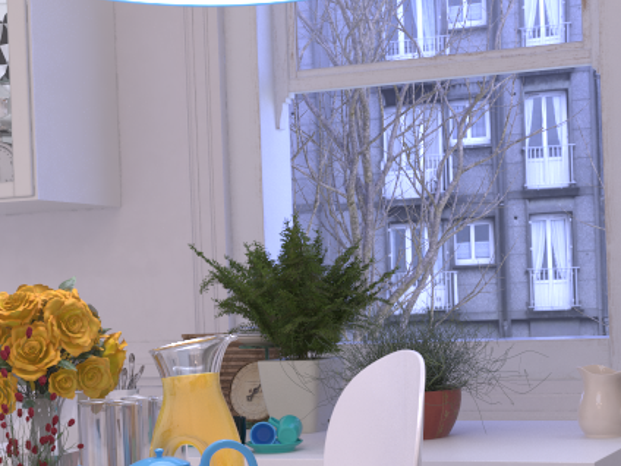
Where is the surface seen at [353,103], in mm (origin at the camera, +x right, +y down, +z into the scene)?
(176, -514, 5222)

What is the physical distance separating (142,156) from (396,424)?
1.95 meters

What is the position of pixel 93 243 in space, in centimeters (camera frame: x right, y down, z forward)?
(-65, 4, 407)

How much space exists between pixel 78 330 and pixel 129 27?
243 cm

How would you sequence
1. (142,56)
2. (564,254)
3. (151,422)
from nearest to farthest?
(151,422), (142,56), (564,254)

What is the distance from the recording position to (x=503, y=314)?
22.8 ft

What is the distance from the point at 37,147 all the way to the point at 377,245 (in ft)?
12.4

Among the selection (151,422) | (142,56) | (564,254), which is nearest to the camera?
(151,422)

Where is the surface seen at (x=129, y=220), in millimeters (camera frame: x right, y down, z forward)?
(-537, -34, 4011)

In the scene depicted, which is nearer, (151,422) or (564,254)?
(151,422)

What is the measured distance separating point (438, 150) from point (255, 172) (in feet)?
11.2

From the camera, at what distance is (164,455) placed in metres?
1.62

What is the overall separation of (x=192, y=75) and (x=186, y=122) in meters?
0.14

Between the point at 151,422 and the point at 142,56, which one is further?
the point at 142,56

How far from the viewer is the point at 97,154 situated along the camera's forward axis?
3933 millimetres

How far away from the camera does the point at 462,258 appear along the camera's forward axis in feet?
23.2

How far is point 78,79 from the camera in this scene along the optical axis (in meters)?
3.88

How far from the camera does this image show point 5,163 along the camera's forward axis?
12.2 feet

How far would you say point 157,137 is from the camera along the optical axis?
13.0ft

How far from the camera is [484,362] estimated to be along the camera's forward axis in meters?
3.52

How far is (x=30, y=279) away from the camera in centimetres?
417

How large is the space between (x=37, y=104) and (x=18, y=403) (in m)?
2.05
